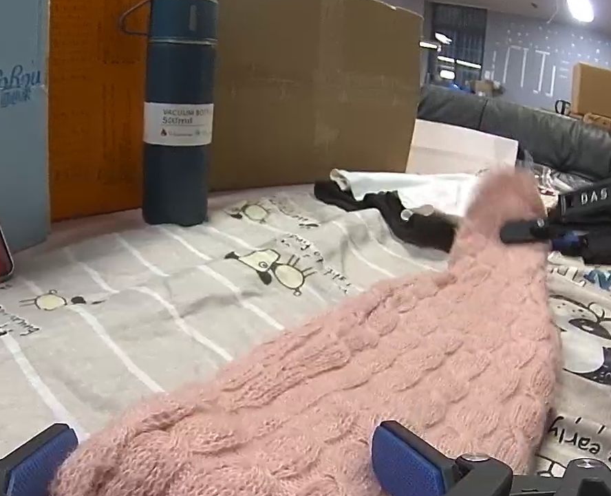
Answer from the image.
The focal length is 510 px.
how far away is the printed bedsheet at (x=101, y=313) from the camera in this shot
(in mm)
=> About 276 millimetres.
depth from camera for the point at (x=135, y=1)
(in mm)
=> About 436 millimetres.
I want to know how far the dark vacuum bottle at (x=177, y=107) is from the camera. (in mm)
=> About 449 millimetres.
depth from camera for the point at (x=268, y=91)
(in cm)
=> About 62.6 centimetres.
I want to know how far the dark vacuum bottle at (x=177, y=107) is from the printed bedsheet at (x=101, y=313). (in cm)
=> About 24.1 centimetres.
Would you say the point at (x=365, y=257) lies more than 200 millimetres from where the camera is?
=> Yes.
